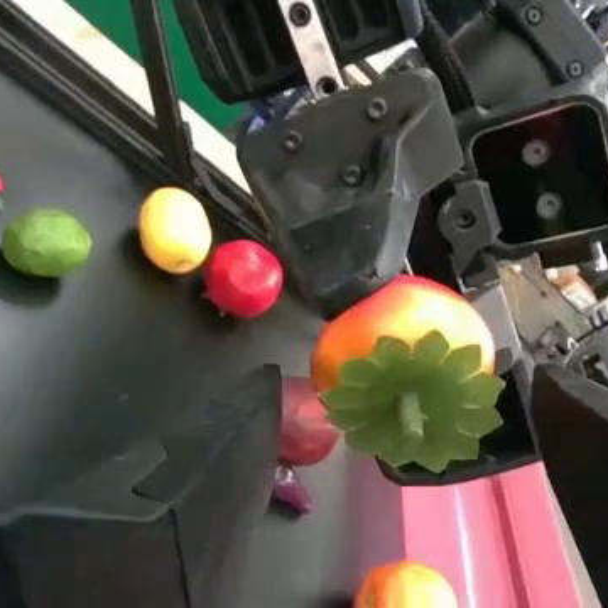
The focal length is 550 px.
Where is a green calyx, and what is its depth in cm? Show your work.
Location: (411, 399)
Endpoints: (355, 449), (480, 360)
Apparent size = √((480 − 355)² + (449 − 360)²) = 153 px
Actual size ≈ 2.5 cm
Distance = focal length × actual size / apparent size = 550 × 2.5 / 153 = 9.0 cm
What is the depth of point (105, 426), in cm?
34.8
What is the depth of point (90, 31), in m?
0.60
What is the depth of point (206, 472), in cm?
6.7
